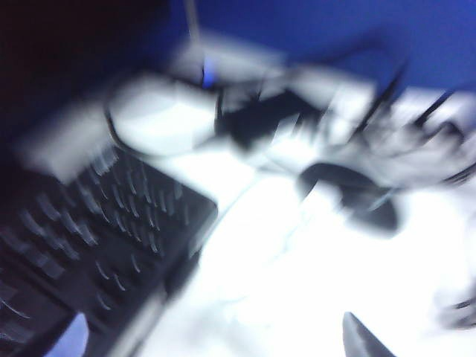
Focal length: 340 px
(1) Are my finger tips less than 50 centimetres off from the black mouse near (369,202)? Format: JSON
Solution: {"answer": true}
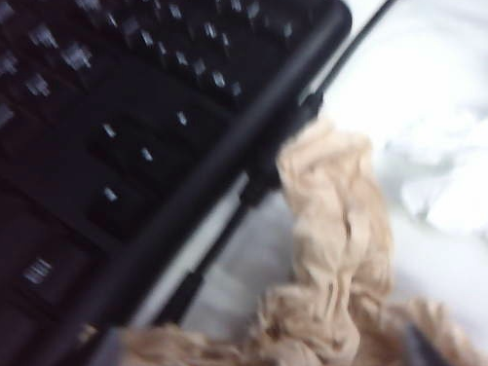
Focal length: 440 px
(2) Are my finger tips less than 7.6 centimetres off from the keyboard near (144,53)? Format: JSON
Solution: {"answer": false}
